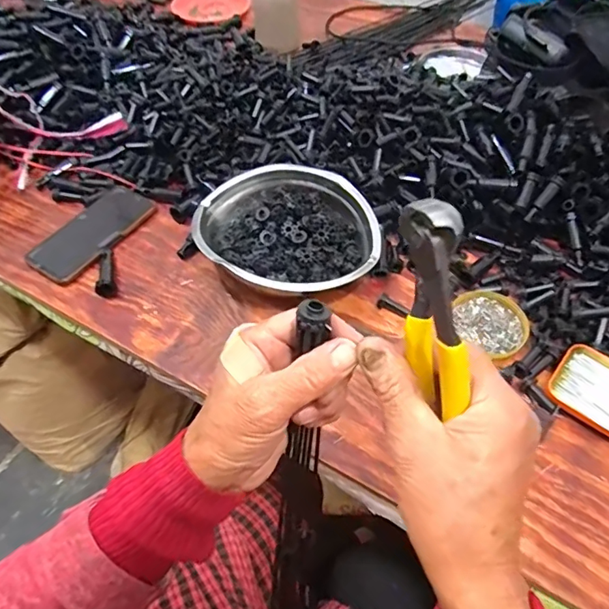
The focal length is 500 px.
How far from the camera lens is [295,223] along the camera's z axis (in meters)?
0.613

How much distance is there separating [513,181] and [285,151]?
301mm

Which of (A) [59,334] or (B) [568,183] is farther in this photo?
(A) [59,334]

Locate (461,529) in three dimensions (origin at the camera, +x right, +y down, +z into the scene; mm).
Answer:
(68, 98, 215)

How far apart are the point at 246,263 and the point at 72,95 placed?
0.451m

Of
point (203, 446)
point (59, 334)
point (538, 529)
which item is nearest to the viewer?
point (203, 446)

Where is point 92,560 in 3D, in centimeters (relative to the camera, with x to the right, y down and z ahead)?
(-12.3, 14.8, 28.7)

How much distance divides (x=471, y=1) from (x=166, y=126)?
2.709 feet

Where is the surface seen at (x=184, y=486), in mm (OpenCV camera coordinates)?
(-68, 102, 278)

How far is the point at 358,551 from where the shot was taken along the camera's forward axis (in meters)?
0.698

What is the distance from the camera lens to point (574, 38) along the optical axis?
66.2cm

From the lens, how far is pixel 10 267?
2.084 feet

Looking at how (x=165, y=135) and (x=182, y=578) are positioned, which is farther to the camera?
(x=165, y=135)

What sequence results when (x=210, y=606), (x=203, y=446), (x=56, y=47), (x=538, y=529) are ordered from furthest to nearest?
(x=56, y=47), (x=210, y=606), (x=538, y=529), (x=203, y=446)

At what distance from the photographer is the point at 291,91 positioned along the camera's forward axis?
75.2cm

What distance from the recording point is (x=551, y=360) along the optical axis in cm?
51.7

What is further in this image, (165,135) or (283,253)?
(165,135)

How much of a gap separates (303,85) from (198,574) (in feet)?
2.271

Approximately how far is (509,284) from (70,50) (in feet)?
2.600

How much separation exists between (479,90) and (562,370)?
0.390 metres

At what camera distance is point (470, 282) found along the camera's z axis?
57.7 cm

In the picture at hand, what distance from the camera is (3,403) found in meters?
1.133

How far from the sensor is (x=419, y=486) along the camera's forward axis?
0.226 metres
